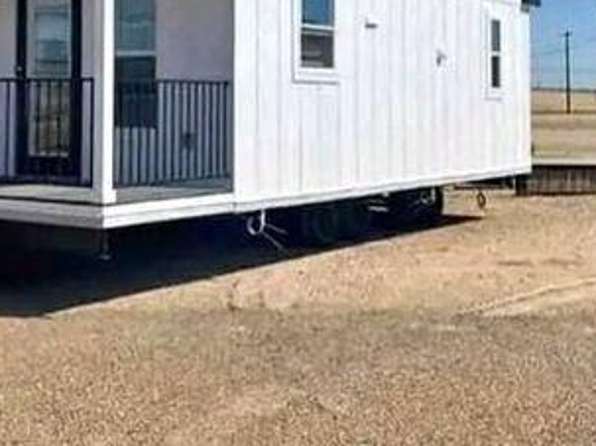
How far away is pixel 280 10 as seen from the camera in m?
10.9

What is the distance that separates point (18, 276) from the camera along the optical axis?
10.9m

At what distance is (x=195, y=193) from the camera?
9865 mm

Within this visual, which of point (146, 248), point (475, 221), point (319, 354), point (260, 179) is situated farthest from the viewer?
point (475, 221)

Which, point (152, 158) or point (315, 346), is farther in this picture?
point (152, 158)

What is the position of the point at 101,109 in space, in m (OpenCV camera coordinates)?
(-1.57, -0.91, 8.76)

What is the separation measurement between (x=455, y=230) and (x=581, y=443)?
961cm

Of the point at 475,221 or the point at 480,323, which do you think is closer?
the point at 480,323

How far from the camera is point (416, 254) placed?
12.9 metres

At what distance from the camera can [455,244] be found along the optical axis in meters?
13.8

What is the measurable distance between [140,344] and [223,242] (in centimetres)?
559

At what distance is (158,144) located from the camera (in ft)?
37.6

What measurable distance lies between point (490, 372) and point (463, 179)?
8.02m

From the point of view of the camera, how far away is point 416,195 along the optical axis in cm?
1549

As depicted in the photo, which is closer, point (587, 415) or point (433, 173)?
point (587, 415)

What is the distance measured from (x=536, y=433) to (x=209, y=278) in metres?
5.40

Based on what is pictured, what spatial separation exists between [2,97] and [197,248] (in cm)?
281

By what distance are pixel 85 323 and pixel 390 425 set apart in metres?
3.28

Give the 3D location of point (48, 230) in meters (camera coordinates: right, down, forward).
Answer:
(-2.20, 0.08, 9.73)

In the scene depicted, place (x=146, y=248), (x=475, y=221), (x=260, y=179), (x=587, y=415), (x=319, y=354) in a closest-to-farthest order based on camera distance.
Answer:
(x=587, y=415)
(x=319, y=354)
(x=260, y=179)
(x=146, y=248)
(x=475, y=221)

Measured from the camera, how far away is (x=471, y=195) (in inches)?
790

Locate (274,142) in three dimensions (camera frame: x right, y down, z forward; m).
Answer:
(-0.23, -0.79, 10.85)

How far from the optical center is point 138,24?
1152 centimetres
